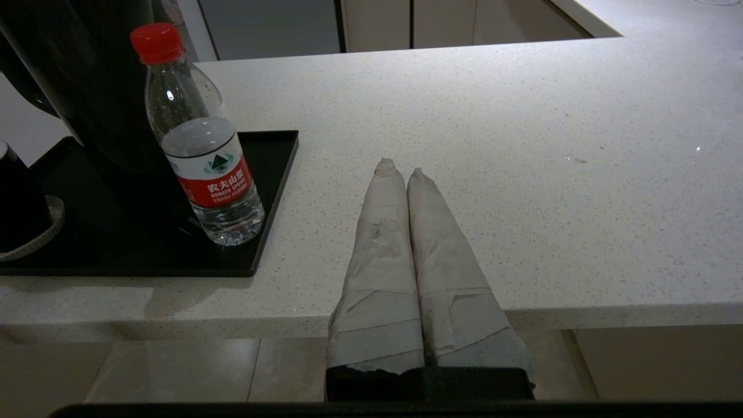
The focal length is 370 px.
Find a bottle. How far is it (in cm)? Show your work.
Pixel: (192, 125)
Endpoints: (148, 25), (242, 242)
Apparent size = √((242 - 148)² + (242 - 25)²) = 236 px
Physical size ≈ 20.8 cm
Depth = focal length · physical size / apparent size = 370 · 20.8 / 236 = 32.6 cm
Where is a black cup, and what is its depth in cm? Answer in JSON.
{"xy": [24, 211], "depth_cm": 38.2}
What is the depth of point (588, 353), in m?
1.030
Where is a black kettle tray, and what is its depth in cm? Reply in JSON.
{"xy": [107, 244], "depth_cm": 40.4}
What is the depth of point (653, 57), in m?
0.631
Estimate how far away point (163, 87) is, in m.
0.284
